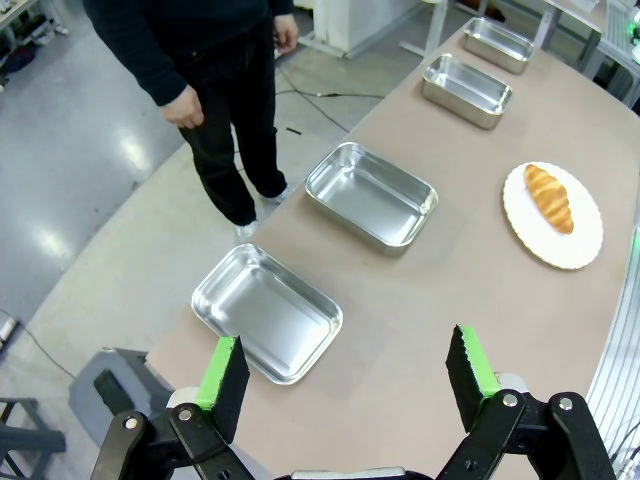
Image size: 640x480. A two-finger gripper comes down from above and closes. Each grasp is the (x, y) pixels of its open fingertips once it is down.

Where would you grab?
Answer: [[322, 228], [346, 212]]

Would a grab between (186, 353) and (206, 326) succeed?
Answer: No

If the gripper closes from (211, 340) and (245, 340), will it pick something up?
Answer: No

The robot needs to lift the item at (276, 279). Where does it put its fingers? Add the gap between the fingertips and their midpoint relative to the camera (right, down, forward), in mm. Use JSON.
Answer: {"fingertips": [[277, 294], [300, 263]], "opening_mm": 55, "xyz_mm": [-44, 47, 510]}

